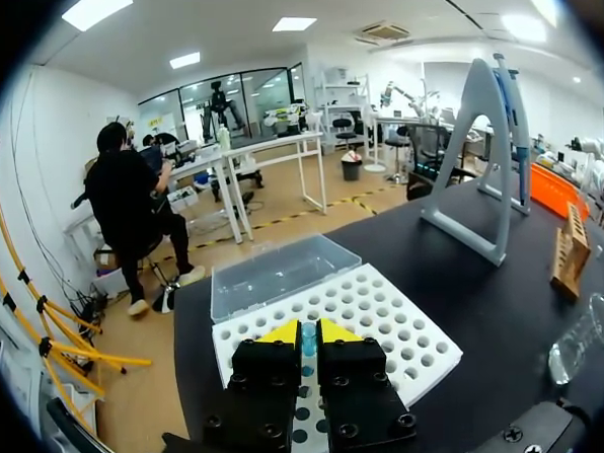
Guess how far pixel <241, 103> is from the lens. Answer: It's roughly 471 centimetres from the lens.
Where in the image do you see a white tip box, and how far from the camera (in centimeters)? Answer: <398, 319>, 12 centimetres
